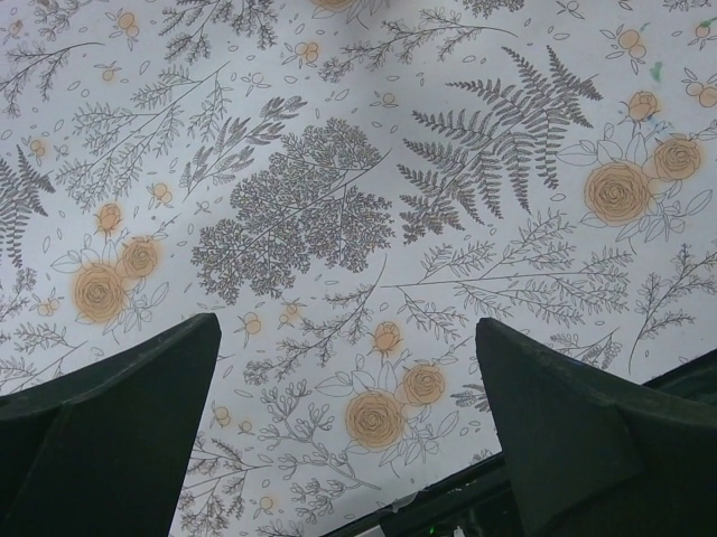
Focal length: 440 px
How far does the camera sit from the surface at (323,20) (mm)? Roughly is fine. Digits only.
304
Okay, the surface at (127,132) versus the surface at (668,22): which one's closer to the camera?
surface at (668,22)
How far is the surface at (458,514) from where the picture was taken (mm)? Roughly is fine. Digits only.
287
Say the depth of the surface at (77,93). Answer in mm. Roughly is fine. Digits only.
328
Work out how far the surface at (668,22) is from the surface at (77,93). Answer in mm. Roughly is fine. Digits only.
411
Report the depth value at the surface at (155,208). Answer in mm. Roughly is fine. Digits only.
318
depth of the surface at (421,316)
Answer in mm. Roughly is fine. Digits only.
292
